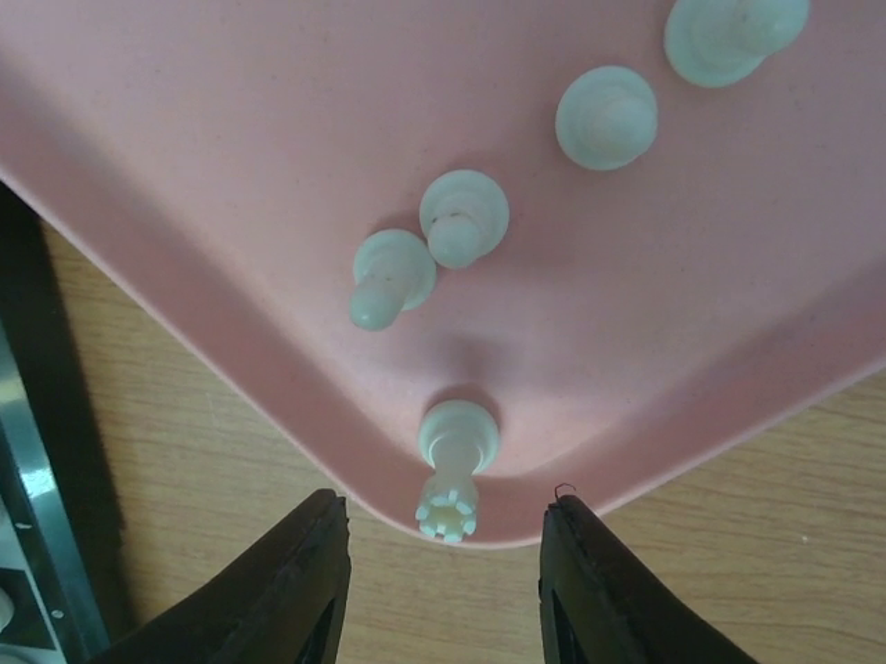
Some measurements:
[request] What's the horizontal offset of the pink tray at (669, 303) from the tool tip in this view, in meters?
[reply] 0.041 m to the right
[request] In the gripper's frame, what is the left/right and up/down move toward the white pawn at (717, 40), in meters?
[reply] 0.036 m to the right, 0.076 m up
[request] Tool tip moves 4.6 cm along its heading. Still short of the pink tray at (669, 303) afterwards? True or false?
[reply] false
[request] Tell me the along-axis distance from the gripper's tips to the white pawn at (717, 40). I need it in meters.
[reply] 0.012 m
